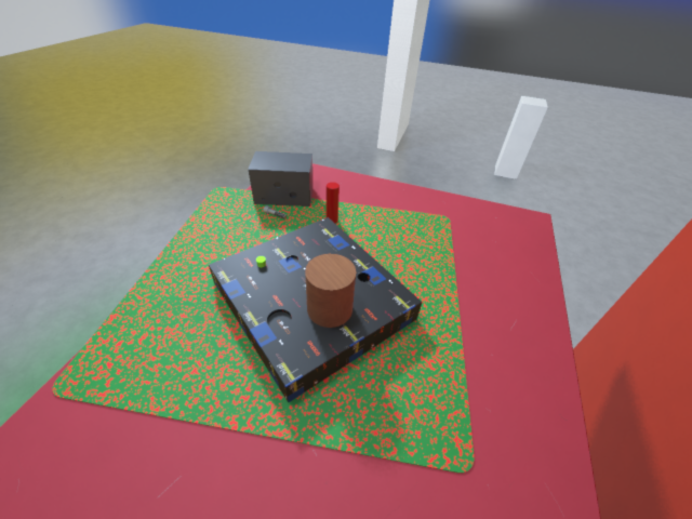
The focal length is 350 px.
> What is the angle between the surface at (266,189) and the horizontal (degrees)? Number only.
90
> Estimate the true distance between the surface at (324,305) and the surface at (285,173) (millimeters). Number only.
279
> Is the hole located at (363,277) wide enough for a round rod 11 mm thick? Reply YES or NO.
YES
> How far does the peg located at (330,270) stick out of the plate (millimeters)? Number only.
60
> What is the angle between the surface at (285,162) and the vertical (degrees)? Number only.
90
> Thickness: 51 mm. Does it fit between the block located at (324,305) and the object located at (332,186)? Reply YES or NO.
NO
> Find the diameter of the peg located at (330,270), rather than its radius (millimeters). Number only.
51
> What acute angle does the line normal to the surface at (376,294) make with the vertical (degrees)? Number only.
0
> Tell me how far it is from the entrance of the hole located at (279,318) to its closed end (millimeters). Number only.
5
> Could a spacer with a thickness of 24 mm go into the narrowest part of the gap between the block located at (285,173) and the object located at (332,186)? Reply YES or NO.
YES
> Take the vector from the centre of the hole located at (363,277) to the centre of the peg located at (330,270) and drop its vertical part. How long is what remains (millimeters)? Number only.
65
